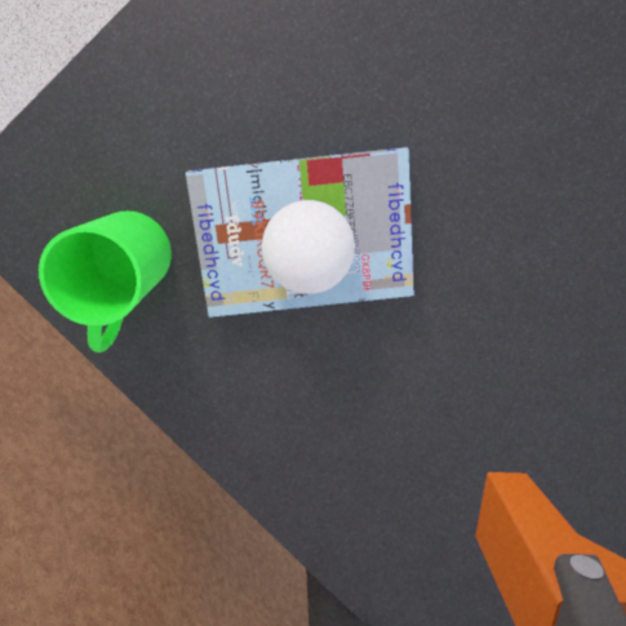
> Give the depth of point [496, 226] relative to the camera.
0.468 meters
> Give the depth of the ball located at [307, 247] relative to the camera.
0.362 meters
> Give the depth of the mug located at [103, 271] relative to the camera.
0.457 meters
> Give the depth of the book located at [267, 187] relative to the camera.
0.417 meters
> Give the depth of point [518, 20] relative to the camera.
0.419 meters
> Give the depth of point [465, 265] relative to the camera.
0.477 meters
